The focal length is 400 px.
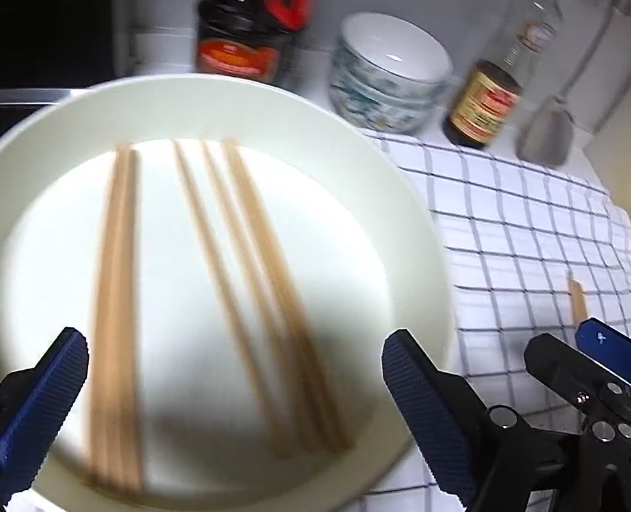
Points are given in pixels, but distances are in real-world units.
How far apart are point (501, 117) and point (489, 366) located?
0.271 meters

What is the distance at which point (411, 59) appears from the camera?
13.58 inches

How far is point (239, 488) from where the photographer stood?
18.4 cm

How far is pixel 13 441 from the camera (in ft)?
0.187

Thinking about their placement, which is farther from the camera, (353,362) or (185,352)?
(353,362)

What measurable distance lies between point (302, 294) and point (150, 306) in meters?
0.096

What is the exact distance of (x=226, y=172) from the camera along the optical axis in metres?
0.291

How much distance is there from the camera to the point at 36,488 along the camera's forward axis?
11.2cm

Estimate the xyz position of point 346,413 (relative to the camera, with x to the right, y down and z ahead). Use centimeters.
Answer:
(2.1, 9.2, 22.5)

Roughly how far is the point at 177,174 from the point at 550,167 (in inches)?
18.29

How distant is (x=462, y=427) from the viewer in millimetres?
77

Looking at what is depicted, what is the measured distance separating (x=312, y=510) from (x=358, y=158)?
223 mm

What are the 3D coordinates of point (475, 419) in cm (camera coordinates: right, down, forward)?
(3.7, 3.6, 7.9)

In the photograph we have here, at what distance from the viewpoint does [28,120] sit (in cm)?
19.6

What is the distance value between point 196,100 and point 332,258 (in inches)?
6.03

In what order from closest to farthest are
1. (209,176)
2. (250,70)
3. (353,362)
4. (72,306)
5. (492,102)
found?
1. (72,306)
2. (353,362)
3. (209,176)
4. (250,70)
5. (492,102)

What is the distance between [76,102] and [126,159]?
59mm

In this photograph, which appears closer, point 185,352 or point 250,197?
point 185,352

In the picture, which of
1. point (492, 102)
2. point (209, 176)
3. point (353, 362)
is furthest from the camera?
point (492, 102)

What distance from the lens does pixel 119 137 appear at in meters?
0.265

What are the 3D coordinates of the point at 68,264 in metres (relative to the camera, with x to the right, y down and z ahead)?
(-0.153, 0.008, 0.217)

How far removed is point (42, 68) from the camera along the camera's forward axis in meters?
0.290

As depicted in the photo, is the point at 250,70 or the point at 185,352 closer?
the point at 185,352
